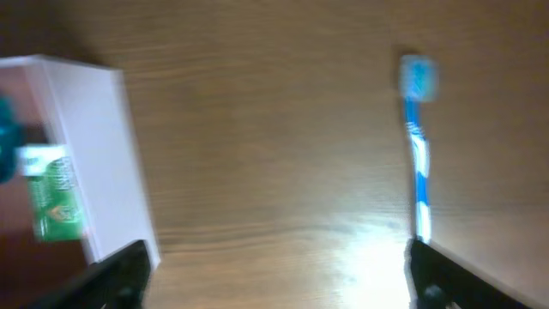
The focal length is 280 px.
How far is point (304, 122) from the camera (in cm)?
26.4
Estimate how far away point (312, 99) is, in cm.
26.0
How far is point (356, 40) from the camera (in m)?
0.251
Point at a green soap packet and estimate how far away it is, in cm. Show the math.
Pixel: (48, 174)
Edges: (42, 145), (61, 240)
Size in the image = sqrt((61 - 42)^2 + (240 - 145)^2) = 97 px
True size: about 8.5 cm
Distance = focal length * true size / size in the image = 280 * 8.5 / 97 = 24.5 cm
